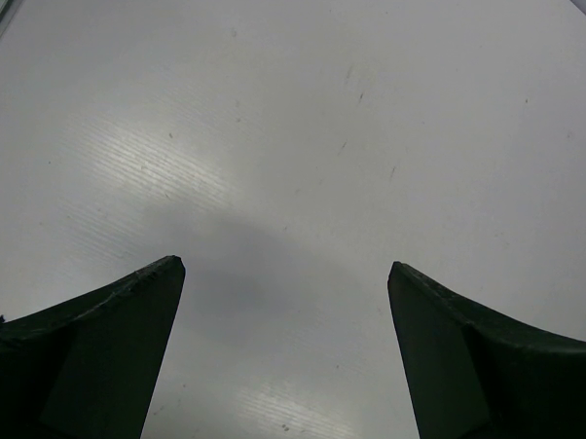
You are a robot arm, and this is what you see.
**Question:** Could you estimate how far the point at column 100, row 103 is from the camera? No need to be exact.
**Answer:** 338 millimetres

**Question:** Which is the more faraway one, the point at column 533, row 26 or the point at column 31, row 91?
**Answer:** the point at column 533, row 26

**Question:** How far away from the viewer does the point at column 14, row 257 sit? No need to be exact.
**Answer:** 325 millimetres

